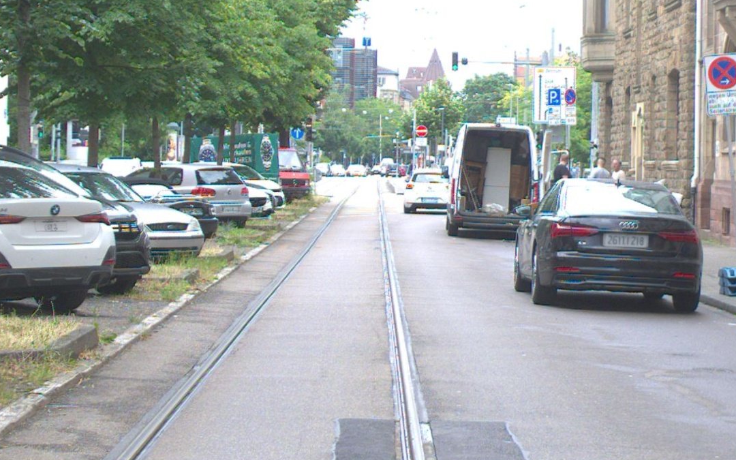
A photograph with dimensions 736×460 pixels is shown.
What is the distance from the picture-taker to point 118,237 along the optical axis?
70.9 feet

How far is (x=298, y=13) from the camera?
53.8 m

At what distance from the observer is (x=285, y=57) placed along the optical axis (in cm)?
4676

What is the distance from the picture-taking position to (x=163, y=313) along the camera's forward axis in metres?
21.8

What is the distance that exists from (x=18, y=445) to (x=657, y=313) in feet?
45.4

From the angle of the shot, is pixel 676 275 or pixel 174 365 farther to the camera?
pixel 676 275

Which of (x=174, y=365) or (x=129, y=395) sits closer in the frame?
(x=129, y=395)

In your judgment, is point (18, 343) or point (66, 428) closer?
point (66, 428)

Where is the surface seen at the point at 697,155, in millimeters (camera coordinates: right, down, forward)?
(7275, -1645, 51401)

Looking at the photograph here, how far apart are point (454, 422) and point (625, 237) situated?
1197 cm

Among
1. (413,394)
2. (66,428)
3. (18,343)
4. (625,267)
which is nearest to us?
(66,428)

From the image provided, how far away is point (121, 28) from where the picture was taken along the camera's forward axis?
34.0 metres

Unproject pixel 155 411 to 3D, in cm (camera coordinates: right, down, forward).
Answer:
(-127, 108, 1399)

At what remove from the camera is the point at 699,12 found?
49.4 metres

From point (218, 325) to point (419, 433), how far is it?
26.4ft

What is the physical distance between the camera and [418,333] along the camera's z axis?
68.7 feet

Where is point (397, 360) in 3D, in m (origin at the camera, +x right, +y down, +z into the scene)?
(0.22, 0.99, 17.85)

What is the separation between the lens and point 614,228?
83.1 ft

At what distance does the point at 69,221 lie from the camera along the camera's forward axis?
2119 cm

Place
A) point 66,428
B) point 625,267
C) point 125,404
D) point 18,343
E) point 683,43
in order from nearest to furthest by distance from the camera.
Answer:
point 66,428
point 125,404
point 18,343
point 625,267
point 683,43

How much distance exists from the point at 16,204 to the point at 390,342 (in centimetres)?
374

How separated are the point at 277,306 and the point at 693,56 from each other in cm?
2677

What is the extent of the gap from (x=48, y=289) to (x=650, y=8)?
42482 mm
